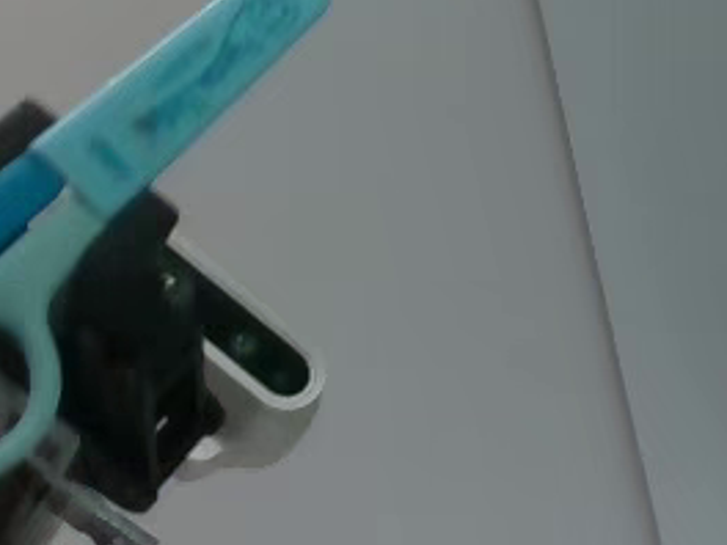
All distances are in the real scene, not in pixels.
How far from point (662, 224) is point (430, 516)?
22.0cm

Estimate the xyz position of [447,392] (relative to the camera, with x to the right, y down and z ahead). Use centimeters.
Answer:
(4.9, 7.0, 97.9)

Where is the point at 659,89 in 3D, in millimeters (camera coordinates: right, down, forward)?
(159, -99, 890)

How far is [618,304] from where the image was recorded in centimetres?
98.4

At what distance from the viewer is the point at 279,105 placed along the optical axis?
956 millimetres

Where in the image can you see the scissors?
[34, 224]

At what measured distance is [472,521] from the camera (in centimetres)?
98.4

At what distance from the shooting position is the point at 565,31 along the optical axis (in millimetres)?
968

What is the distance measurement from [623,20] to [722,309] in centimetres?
16.9

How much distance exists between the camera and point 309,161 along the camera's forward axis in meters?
0.960

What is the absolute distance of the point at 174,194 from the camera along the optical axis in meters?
0.937

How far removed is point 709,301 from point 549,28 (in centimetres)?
20.4

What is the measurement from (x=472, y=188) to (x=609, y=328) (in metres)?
0.120

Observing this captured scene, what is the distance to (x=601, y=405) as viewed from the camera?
3.291ft

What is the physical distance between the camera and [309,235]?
960mm
